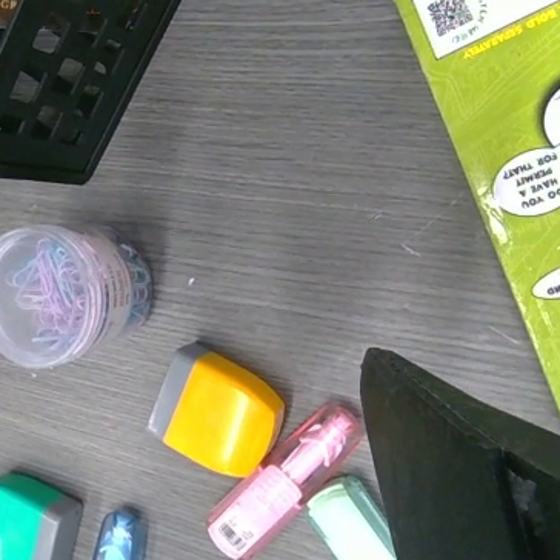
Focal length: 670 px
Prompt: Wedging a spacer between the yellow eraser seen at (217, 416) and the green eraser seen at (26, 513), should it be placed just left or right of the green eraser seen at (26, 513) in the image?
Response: Right

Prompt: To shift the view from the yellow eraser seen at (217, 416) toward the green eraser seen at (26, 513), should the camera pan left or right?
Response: Left

